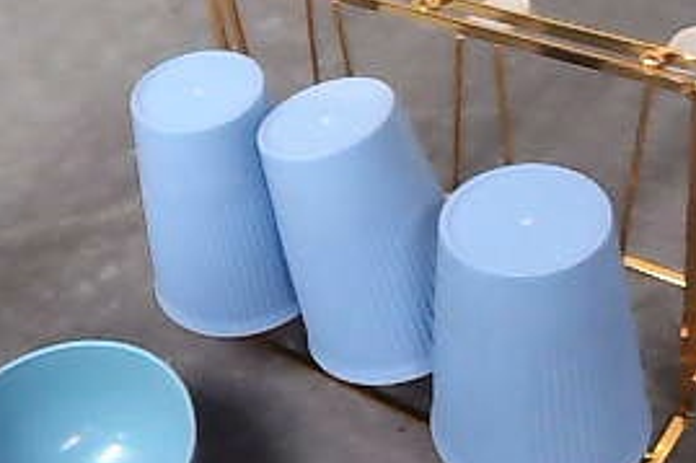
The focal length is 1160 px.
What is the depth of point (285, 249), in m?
0.481
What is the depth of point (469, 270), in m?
0.382
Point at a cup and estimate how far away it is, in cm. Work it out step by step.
Position in the image: (539, 376)
Edge pixels: (435, 334), (635, 334)
Size in pixels = 635 - 435 = 200 px
Real size ≈ 6.7 cm
Depth = focal length * real size / size in pixels = 1160 * 6.7 / 200 = 38.9 cm
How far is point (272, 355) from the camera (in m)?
0.568
